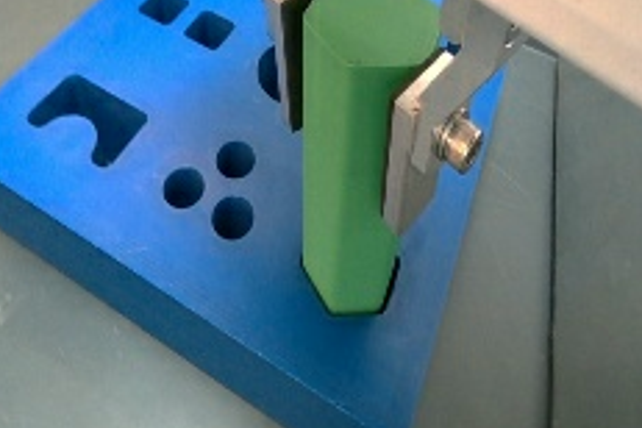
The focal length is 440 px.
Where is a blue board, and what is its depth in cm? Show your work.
Location: (145, 154)
Edges: (76, 23), (418, 392)
Size in pixels = √((418 − 76)² + (392 − 23)²) = 503 px
Actual size ≈ 23.5 cm
Depth = focal length × actual size ÷ size in pixels = 440 × 23.5 ÷ 503 = 20.6 cm
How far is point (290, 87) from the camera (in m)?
0.142
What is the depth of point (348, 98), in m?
0.117
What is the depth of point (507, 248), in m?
0.270
